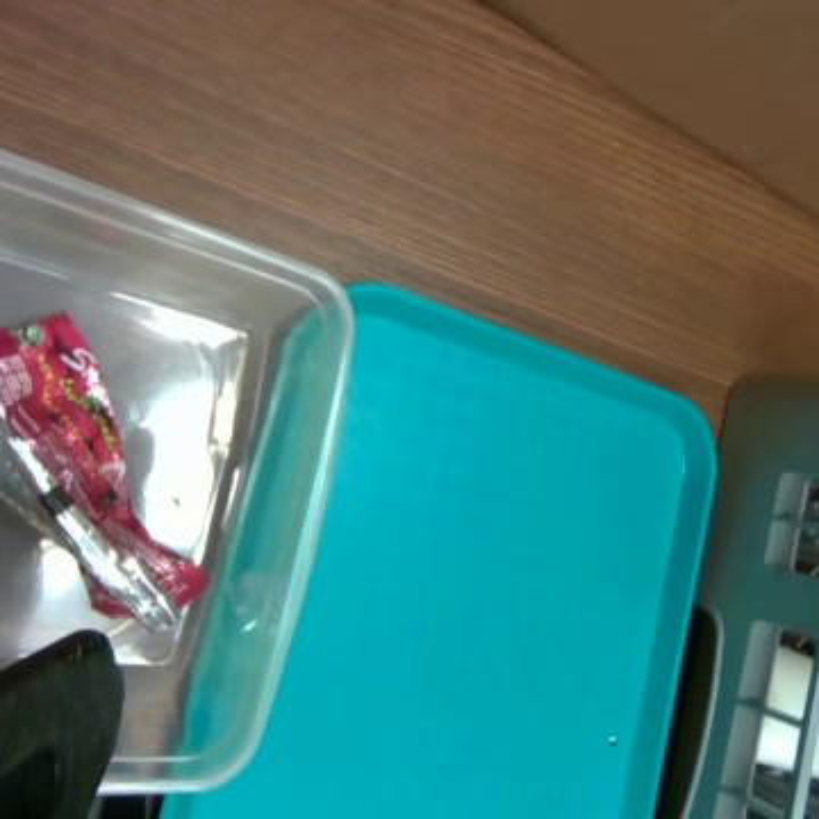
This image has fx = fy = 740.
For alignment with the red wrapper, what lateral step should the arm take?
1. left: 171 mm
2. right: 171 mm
1. left: 171 mm
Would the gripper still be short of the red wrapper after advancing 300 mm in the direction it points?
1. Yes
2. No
2. No
